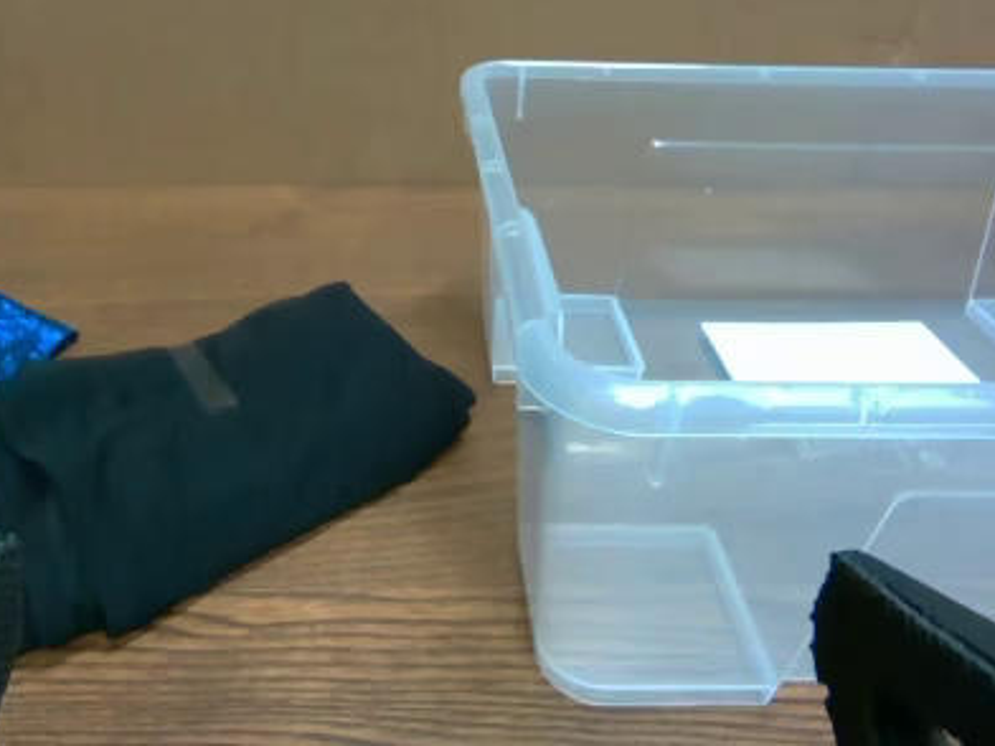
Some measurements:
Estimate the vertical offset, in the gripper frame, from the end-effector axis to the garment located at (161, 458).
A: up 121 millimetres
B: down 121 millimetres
B
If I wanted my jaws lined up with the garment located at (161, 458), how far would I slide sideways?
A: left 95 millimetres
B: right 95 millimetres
A
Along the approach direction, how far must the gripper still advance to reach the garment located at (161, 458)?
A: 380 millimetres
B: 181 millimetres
B
